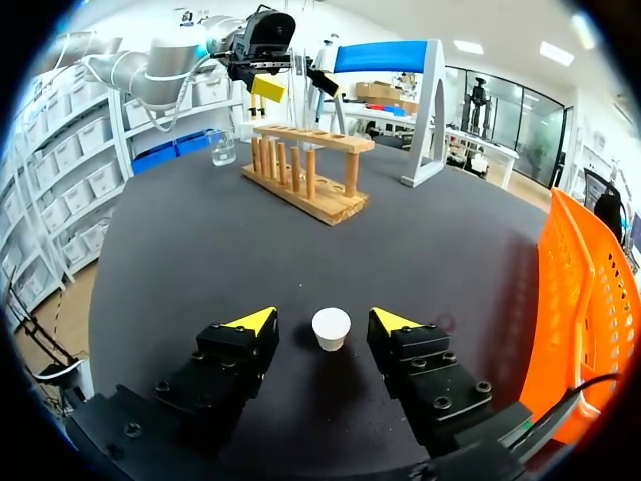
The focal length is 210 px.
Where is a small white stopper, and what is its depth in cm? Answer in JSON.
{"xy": [331, 327], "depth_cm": 11.0}
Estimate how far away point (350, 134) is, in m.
3.087
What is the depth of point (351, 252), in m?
0.199
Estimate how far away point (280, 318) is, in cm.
14.2
